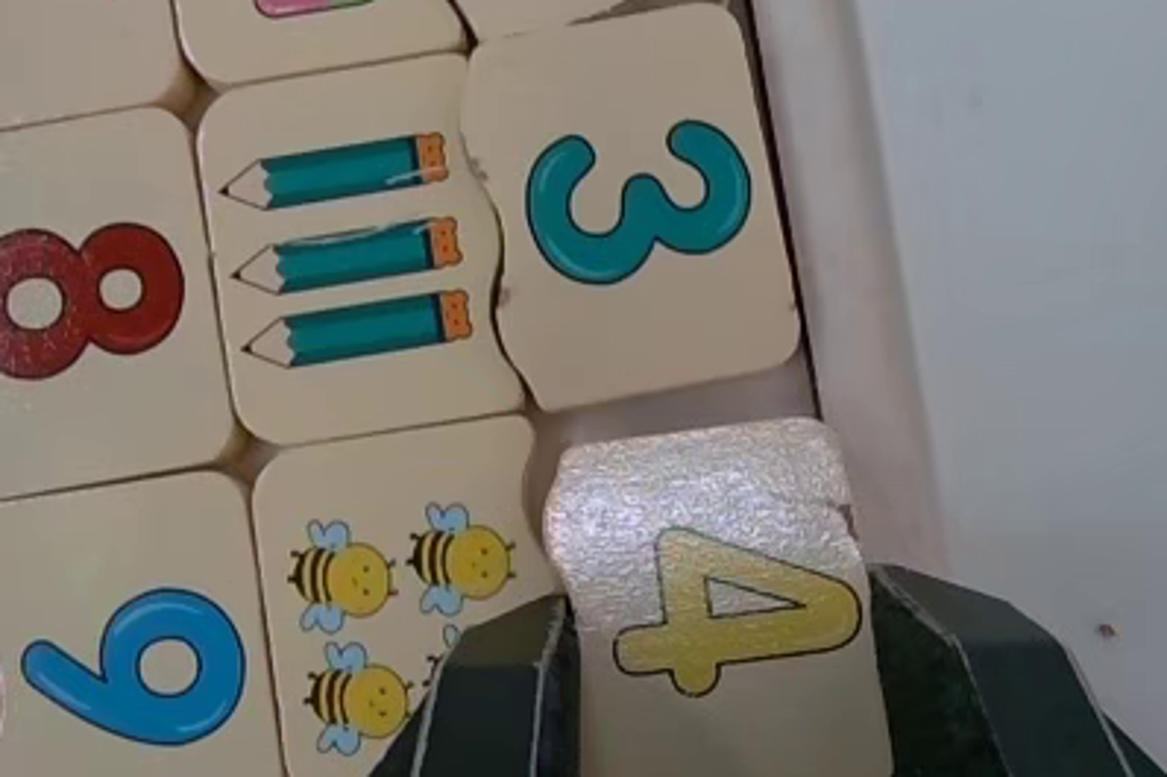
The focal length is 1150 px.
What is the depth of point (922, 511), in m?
0.11
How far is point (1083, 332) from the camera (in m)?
0.11
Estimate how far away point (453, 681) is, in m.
0.08
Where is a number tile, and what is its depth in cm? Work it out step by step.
Location: (115, 599)
Edge pixels: (2, 688), (266, 650)
Size in the image = √((266 − 2)² + (688 − 650)²) = 267 px
Real size ≈ 2.6 cm
Distance = focal length × real size / size in the image = 1150 × 2.6 / 267 = 11.2 cm
